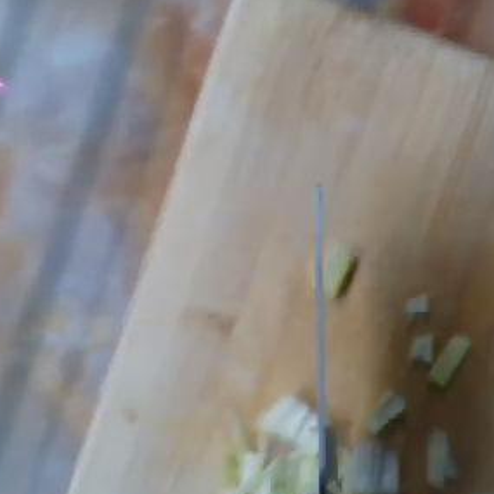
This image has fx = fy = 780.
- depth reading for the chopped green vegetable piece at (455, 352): 308 millimeters
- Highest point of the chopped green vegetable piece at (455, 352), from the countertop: 18 millimeters
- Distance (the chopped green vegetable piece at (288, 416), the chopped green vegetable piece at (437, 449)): 61 millimeters
